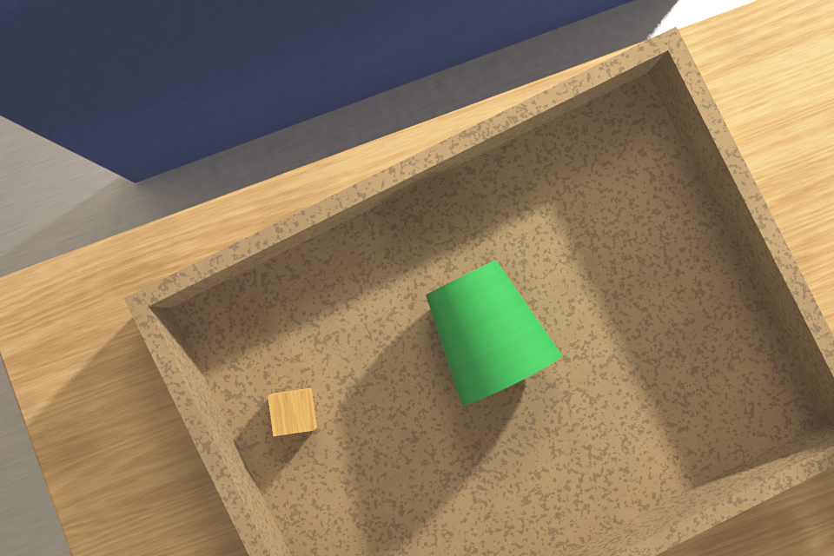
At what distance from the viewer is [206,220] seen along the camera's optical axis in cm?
86.2

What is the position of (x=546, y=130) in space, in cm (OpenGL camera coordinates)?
(9.2, 10.4, -86.2)

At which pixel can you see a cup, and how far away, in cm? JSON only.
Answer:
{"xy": [488, 333], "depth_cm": 78.6}

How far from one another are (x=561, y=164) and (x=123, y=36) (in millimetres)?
409

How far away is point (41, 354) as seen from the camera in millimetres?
858

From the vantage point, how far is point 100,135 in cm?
133.4

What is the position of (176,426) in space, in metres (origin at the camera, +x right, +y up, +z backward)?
(-0.169, -0.104, -0.857)

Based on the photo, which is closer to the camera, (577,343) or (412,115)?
(577,343)

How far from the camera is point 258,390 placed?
855mm

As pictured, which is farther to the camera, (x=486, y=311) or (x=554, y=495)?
(x=554, y=495)

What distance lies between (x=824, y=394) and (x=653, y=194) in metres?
0.180

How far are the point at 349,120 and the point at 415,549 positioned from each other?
922 mm

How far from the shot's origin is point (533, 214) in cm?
86.0

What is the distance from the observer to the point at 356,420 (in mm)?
854

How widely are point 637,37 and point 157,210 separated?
702 millimetres

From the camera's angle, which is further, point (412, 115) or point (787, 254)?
point (412, 115)

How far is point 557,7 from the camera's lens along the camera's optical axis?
5.062 ft

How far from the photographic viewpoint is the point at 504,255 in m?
0.859
